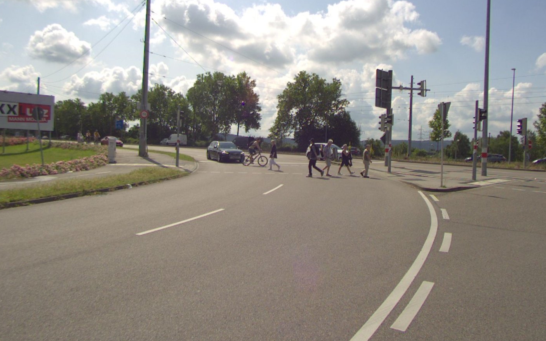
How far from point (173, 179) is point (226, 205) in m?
6.44

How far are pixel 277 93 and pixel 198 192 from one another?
58.6 meters

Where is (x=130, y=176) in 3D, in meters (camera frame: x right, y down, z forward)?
(-5.26, 0.22, 13.98)

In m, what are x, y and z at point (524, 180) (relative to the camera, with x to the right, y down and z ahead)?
(10.89, 0.40, 17.39)

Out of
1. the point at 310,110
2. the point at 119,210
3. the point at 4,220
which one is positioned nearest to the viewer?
the point at 4,220

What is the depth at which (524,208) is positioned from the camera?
10007 millimetres

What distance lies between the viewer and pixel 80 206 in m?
8.82

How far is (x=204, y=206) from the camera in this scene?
9.22 m

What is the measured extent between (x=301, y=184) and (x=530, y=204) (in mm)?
6748

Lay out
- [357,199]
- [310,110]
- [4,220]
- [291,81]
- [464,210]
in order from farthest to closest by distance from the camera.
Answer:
1. [291,81]
2. [310,110]
3. [357,199]
4. [464,210]
5. [4,220]

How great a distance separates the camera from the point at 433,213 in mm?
8950

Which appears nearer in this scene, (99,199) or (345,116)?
(99,199)

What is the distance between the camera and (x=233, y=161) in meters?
27.0

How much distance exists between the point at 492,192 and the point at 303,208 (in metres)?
7.84

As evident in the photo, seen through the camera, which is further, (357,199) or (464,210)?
(357,199)

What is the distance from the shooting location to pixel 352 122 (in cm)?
6543

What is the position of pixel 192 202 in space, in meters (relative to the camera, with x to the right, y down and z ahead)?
(-2.06, 0.78, 9.80)

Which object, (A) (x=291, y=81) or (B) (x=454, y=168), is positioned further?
(A) (x=291, y=81)

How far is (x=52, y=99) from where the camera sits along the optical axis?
151 feet

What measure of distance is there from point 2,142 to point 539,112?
234 ft

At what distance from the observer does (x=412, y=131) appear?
5897cm

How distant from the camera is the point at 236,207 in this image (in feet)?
30.0

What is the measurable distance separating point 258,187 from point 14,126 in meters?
42.9
